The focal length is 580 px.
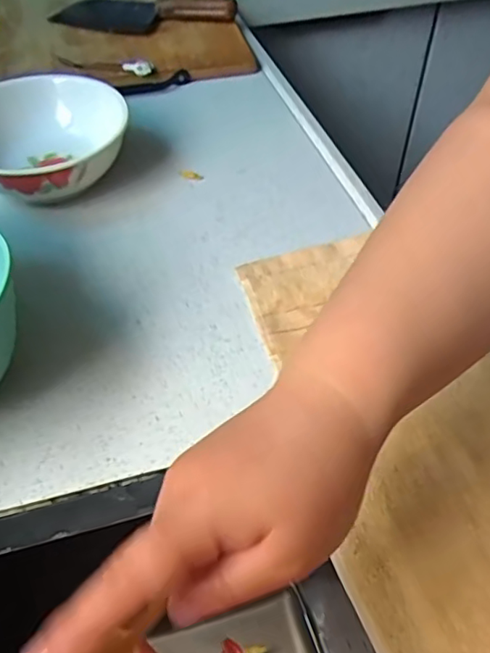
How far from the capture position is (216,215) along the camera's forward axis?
0.531 m

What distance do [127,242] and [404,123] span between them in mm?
841

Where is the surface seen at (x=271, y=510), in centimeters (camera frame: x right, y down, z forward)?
(0.9, 6.3, 19.4)

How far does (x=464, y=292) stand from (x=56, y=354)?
0.931ft

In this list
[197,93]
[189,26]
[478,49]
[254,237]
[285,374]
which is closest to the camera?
[285,374]

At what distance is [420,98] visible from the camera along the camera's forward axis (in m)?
1.136

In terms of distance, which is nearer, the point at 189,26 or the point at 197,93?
the point at 197,93

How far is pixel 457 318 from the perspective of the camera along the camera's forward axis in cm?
24.5

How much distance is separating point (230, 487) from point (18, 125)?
488 mm

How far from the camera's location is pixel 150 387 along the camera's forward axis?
0.399 metres

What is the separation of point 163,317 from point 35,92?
11.41 inches

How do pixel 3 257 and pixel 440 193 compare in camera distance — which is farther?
pixel 3 257

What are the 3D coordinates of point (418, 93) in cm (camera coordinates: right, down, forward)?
(32.4, -43.4, 112.7)

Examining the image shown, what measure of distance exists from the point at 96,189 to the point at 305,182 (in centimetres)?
19.6

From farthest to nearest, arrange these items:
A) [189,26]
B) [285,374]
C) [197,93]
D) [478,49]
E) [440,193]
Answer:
[478,49] > [189,26] > [197,93] > [440,193] > [285,374]

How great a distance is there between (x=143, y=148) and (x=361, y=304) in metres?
0.414

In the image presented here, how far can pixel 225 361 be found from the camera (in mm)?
413

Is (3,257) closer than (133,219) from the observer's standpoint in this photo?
Yes

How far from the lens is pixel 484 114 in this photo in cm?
29.7

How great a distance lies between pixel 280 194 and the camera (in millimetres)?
548

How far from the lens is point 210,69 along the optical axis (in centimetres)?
70.4

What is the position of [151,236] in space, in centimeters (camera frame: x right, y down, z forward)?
(-8.0, -7.7, 50.6)

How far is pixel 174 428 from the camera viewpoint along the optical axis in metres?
0.375
